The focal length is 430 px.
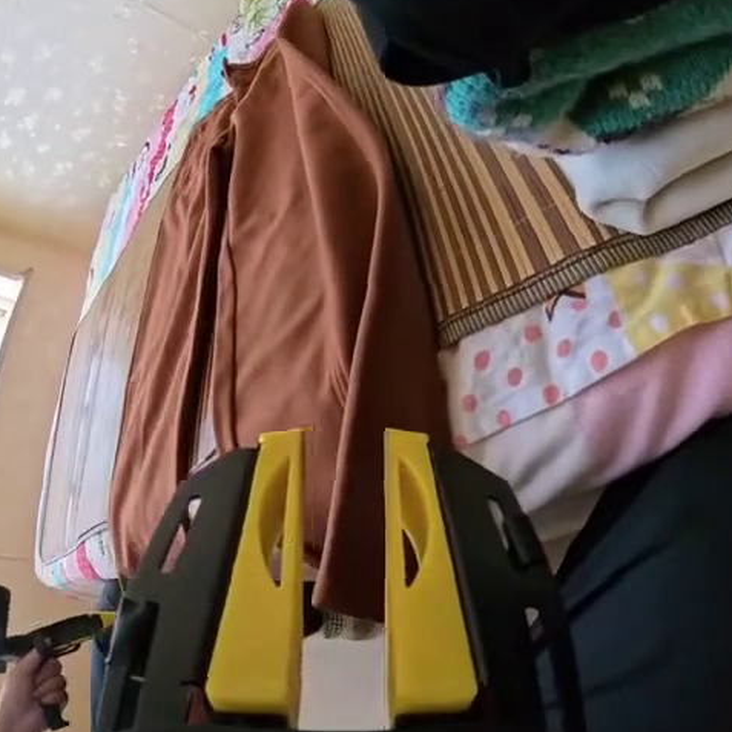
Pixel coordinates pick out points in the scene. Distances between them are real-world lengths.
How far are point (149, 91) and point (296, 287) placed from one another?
5.030ft

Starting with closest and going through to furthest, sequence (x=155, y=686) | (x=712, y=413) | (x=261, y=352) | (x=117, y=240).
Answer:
(x=155, y=686), (x=712, y=413), (x=261, y=352), (x=117, y=240)

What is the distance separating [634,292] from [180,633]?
0.214 meters

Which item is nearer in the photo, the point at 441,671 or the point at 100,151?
the point at 441,671

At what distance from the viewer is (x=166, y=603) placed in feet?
0.209

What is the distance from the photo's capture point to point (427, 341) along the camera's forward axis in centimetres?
24.2

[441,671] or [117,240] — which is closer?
[441,671]

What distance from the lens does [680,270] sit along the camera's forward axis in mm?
168

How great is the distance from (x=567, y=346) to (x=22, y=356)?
2.108 m

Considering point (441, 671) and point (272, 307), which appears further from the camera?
point (272, 307)

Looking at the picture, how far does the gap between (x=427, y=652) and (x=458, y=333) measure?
0.193 meters

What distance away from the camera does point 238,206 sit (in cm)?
49.7

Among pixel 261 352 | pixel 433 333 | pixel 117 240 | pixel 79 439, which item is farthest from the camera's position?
pixel 117 240

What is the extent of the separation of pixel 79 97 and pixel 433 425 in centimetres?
186.1

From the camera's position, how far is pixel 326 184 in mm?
319

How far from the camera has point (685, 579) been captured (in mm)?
131

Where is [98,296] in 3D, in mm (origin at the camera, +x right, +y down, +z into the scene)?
(-826, -246, 1198)

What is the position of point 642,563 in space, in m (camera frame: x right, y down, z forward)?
(0.121, 0.079, 0.150)

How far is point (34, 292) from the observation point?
1675mm

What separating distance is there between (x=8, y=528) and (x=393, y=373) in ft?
6.220

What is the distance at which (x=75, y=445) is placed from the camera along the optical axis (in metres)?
0.911

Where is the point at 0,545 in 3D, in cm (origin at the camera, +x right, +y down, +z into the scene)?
(-147.1, 65.1, 123.1)

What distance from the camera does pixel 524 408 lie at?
0.208m
